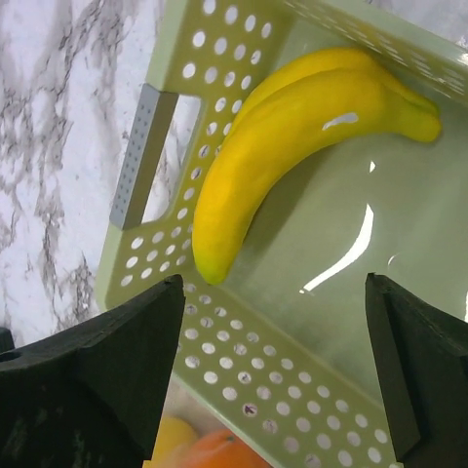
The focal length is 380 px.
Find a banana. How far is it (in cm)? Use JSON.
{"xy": [329, 107], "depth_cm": 16.4}
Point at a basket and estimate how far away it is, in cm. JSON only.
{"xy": [276, 355], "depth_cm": 26.0}
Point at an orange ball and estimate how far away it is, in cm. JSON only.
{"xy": [220, 448], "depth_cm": 27.6}
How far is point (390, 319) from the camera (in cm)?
11.6
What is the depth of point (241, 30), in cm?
19.1
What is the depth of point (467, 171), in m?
0.200
